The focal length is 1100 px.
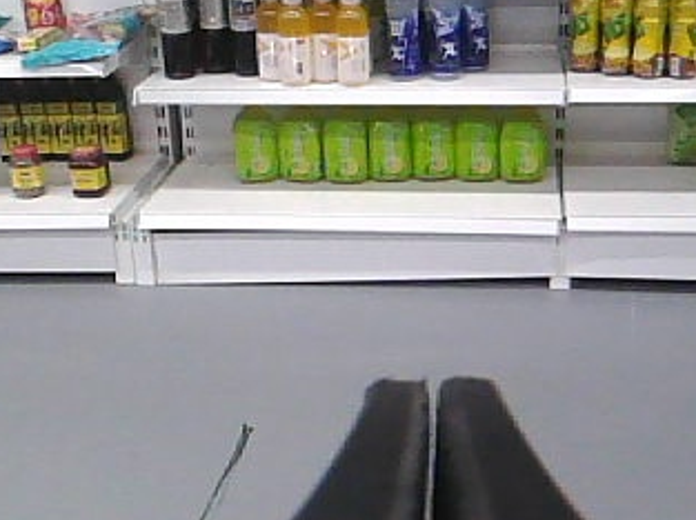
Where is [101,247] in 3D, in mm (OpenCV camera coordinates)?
(-514, -28, 2353)

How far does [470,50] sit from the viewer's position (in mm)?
2247

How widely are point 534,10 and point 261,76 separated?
2.100ft

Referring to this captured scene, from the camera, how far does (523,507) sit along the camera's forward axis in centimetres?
9.0

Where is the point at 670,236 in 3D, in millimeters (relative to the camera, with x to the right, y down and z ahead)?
(644, -46, 2174)

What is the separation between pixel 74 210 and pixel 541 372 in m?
1.06

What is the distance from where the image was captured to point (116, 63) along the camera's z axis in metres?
2.27

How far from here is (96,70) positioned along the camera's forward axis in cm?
226.0

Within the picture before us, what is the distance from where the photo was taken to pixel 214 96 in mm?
2264

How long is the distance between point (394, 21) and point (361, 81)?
0.14 m

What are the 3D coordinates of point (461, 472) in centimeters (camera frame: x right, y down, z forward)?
(1.0, 1.8, 9.6)

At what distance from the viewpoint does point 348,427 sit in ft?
6.04

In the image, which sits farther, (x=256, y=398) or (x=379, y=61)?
(x=379, y=61)

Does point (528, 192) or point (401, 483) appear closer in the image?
point (401, 483)

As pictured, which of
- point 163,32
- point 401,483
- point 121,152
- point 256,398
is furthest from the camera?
point 121,152

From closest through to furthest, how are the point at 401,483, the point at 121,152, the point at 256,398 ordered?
the point at 401,483, the point at 256,398, the point at 121,152

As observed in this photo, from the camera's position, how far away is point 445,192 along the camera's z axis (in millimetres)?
2357

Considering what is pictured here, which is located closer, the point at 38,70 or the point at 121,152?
the point at 38,70

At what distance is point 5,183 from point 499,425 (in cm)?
257.1

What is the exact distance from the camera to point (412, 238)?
7.400ft

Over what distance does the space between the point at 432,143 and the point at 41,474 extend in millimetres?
1047

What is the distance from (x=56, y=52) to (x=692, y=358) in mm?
1380

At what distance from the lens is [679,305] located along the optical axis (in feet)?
7.11
